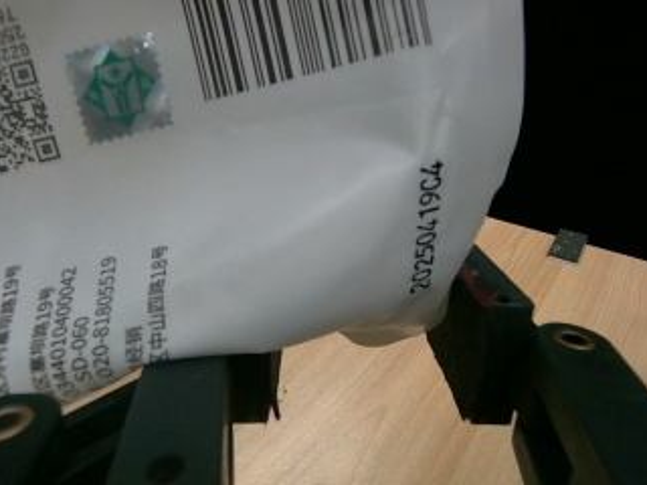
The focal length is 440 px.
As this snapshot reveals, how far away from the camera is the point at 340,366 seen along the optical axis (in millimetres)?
245

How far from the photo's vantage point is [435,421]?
0.705 feet

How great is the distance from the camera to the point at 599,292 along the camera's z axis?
0.978 ft

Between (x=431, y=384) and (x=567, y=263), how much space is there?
0.538ft

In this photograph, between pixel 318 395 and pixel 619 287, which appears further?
pixel 619 287

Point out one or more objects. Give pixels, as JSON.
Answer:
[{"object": "white printed pouch", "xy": [217, 172]}]

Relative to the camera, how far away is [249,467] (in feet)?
0.639

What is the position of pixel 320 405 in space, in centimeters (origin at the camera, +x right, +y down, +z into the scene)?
(-0.2, 8.3, 22.3)

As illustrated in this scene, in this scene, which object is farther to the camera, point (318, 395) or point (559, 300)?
point (559, 300)

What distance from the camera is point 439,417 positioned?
217mm

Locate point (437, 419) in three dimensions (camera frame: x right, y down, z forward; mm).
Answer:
(56, 87, 215)

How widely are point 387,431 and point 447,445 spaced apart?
0.092 feet

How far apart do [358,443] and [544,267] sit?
20.0cm

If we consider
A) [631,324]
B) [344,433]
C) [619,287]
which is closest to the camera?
[344,433]

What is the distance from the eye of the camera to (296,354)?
25.3 cm

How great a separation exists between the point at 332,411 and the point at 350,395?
0.014 metres

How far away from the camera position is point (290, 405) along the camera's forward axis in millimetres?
223

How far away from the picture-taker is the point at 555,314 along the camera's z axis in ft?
0.920
